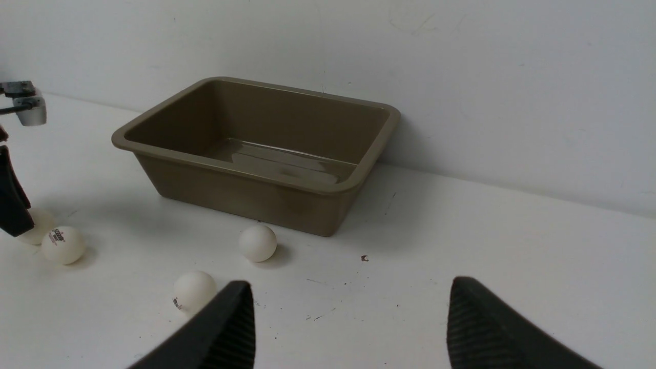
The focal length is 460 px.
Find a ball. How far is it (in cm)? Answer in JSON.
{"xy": [258, 242], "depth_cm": 49.5}
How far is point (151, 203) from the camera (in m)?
0.60
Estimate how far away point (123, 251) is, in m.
0.53
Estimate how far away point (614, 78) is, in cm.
53.5
